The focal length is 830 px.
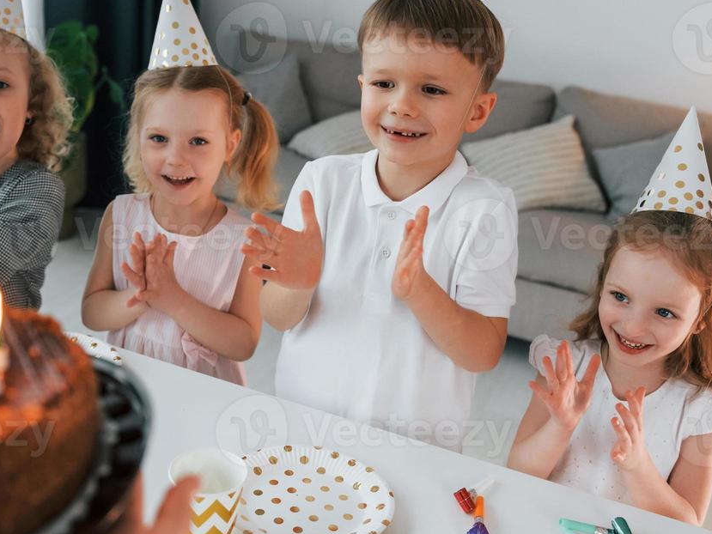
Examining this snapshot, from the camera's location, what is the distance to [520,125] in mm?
3487

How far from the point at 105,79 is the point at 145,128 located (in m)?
2.26

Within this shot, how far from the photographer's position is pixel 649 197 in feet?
4.77

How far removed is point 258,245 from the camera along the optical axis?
122 cm

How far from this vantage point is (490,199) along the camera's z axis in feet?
4.52

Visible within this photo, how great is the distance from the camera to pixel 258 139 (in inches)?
70.9

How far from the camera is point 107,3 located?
3.76 m

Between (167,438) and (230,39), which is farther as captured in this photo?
(230,39)

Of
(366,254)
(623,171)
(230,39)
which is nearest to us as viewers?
(366,254)

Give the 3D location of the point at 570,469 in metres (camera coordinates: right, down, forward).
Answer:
(0.36, 0.34, 1.42)

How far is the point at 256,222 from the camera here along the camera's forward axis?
3.93 feet

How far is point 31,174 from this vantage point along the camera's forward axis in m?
1.65

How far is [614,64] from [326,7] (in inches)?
53.3

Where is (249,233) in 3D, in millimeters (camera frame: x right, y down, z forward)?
(-157, -50, 1210)

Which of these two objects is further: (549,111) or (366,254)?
(549,111)

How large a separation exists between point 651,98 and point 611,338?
2.51m

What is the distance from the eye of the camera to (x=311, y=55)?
12.3 ft

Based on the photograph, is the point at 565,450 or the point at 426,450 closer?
the point at 426,450

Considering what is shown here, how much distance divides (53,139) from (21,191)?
21 cm

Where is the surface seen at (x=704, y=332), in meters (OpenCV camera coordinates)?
(0.59, 0.11, 1.43)

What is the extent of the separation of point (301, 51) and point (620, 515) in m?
3.04

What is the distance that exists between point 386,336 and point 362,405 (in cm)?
12

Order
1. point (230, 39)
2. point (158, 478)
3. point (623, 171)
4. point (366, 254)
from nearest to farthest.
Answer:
point (158, 478)
point (366, 254)
point (623, 171)
point (230, 39)
